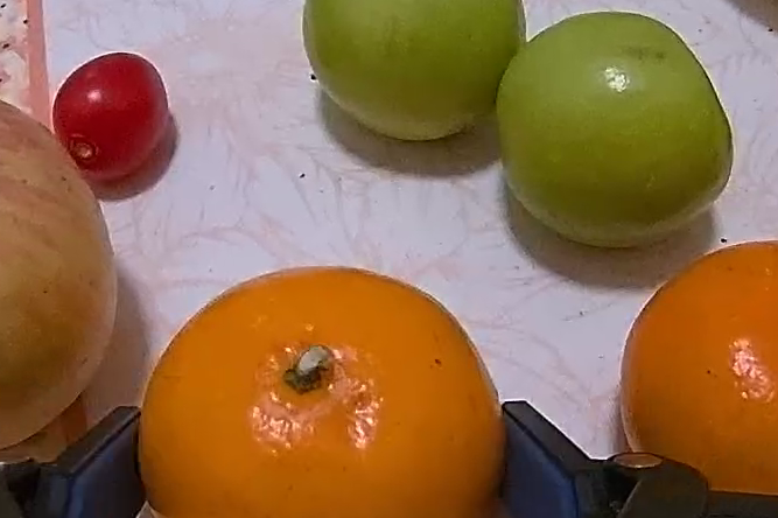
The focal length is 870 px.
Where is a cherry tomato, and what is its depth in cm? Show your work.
Position in the image: (113, 104)
Endpoints: (80, 66), (147, 160)
Size in pixels = √((147 - 80)² + (160 - 66)²) = 115 px
Physical size ≈ 3.0 cm
Distance = focal length × physical size / size in pixels = 870 × 3.0 / 115 = 22.7 cm
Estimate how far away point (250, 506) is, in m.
0.12
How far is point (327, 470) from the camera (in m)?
0.12
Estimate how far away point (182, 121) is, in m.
0.24
